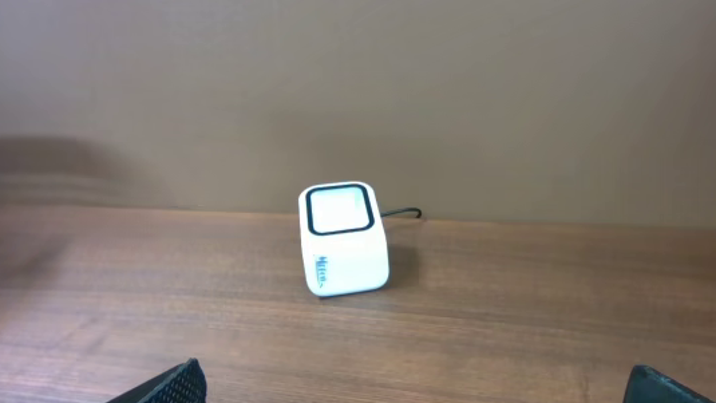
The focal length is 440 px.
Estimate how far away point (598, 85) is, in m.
0.54
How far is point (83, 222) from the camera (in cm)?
69.3
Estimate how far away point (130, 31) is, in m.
0.61
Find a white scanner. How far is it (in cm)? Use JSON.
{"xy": [343, 236], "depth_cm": 46.9}
